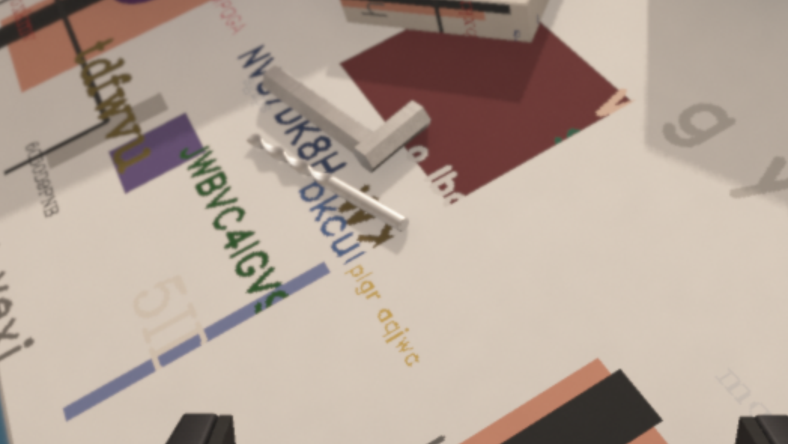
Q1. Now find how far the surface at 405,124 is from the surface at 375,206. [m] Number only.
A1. 0.03

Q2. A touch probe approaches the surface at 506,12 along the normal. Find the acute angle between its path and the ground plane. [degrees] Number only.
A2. 0

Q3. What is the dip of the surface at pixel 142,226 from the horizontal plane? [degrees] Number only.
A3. 0

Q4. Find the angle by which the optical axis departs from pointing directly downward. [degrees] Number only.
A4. 39

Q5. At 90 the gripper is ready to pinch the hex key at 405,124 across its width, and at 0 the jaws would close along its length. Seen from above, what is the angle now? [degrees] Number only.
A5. 47

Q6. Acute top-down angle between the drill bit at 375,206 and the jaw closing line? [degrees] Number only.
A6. 40

